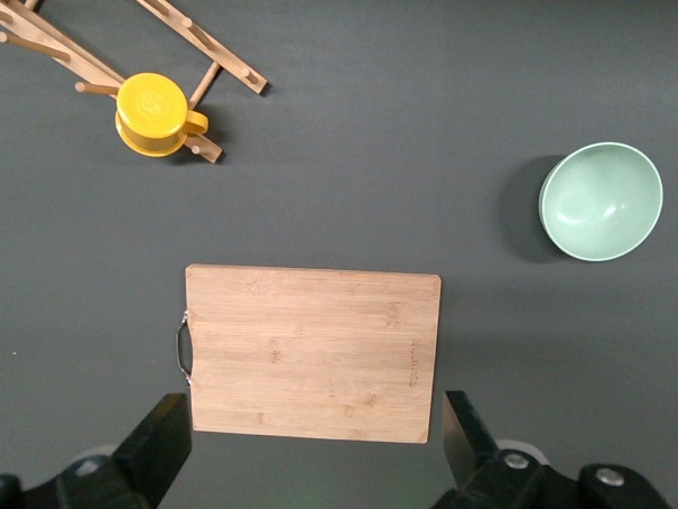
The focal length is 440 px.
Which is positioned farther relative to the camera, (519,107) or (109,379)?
(109,379)

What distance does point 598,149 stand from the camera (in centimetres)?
48.5

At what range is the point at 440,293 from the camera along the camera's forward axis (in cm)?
56.6

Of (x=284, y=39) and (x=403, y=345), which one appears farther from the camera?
(x=403, y=345)

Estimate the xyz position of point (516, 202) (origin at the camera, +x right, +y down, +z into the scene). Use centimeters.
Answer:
(22.2, -6.5, 54.0)

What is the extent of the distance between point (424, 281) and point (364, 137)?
0.643 ft

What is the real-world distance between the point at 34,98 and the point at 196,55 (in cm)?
21.6

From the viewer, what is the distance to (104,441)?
24.92 inches

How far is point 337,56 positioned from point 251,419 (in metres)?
0.490

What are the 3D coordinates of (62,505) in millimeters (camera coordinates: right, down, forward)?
(-60, 55, 94)

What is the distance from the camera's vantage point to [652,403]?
57.9cm

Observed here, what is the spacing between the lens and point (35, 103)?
0.549m

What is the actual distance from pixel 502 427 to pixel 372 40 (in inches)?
21.09

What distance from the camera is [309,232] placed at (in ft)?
1.840

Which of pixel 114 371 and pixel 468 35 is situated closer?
pixel 468 35

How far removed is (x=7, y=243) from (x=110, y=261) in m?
0.142

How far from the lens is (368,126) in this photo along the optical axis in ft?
1.750

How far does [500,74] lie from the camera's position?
0.514 meters

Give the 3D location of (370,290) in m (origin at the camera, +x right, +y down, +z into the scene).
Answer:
(0.040, 0.047, 0.558)

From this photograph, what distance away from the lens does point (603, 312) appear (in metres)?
0.560

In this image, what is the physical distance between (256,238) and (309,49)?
0.240 m
